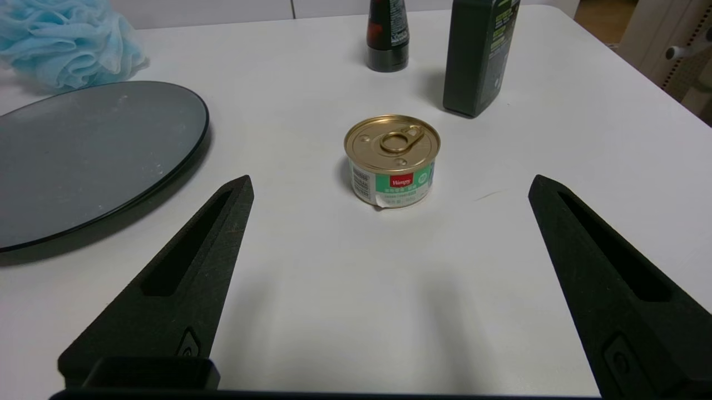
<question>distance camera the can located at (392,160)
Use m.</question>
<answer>~0.263m</answer>
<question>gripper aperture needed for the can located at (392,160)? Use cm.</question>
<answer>~6.2cm</answer>
